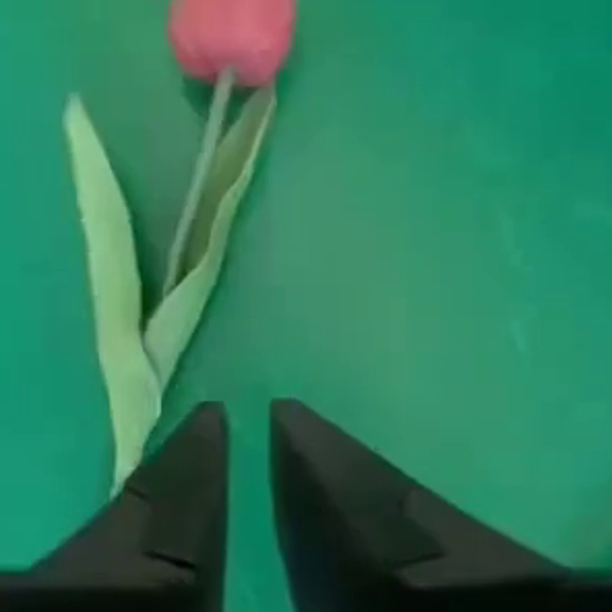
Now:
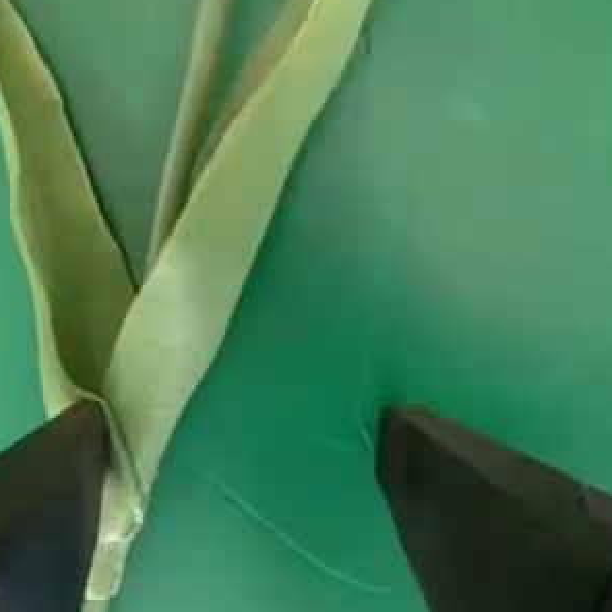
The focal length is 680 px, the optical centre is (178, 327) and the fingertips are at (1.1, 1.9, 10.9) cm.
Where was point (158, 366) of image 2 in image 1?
[161, 351]
